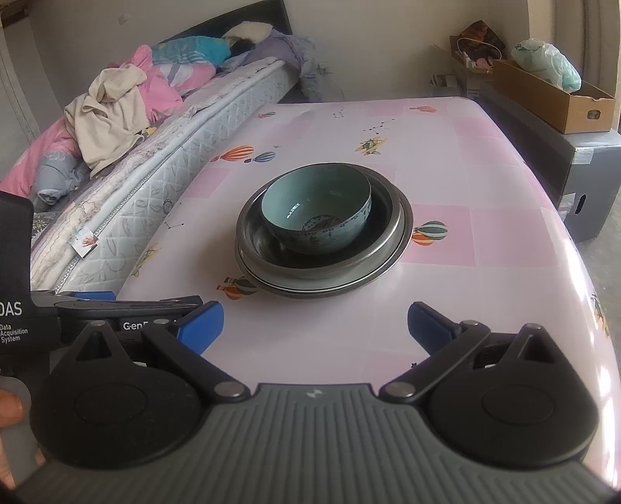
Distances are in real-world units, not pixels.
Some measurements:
The distance of the spot at 496,114 from the spot at 184,105 is about 1.23m.
The estimated depth of the spot at 184,105 from the camera is 1.03m.
The spot at 496,114 lies at roughly 0.84m from the camera.
In camera coordinates, the spot at 181,415 has a depth of 0.04m.
